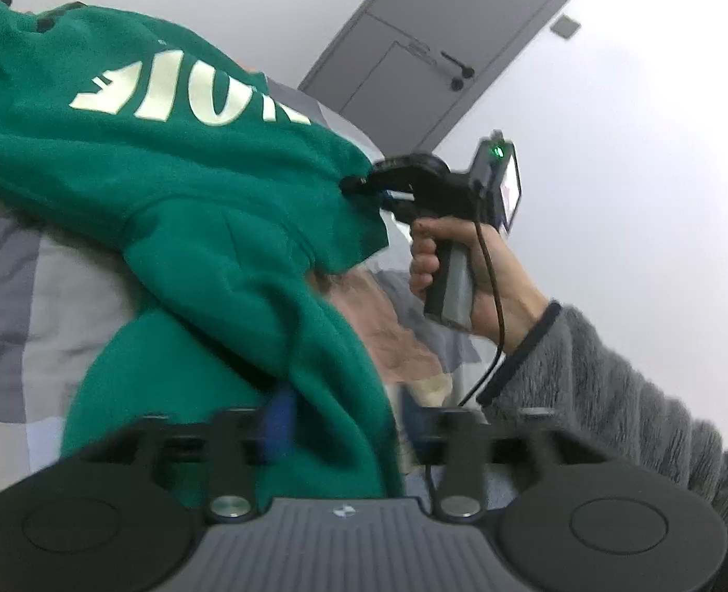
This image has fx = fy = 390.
| excess range of pixel [334, 65] relative to pixel [597, 206] | 661 millimetres |
| pixel [470, 77] → pixel [510, 75] length | 152 millimetres |
| depth order pixel [470, 77] vs pixel [405, 182] - farther | pixel [470, 77] |
| viewer distance to pixel [530, 182] | 1096 millimetres |
| farther item, pixel [447, 421] vs pixel [510, 75] | pixel [510, 75] |
